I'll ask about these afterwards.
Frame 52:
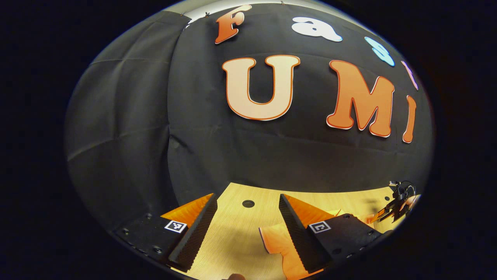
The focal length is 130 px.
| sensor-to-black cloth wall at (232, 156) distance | 609 mm |
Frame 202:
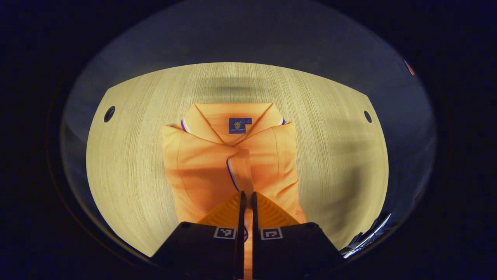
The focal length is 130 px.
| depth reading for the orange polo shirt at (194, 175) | 173 mm |
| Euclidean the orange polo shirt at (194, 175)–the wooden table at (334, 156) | 270 mm |
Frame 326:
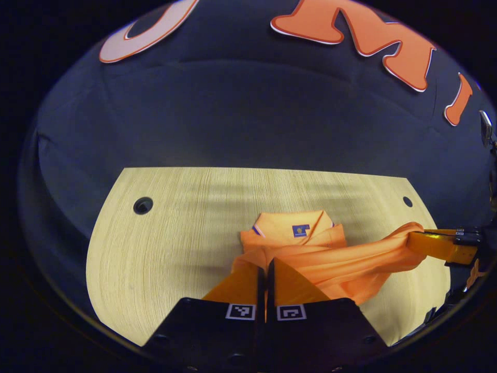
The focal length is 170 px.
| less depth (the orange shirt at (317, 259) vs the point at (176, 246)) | The orange shirt at (317, 259) |
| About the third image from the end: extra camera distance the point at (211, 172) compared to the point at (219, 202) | 90 mm |
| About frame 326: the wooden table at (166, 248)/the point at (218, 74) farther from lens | The wooden table at (166, 248) |
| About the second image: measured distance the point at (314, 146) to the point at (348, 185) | 147 mm |
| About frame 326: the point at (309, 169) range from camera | 497 mm |
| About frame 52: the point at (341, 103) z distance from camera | 350 mm |
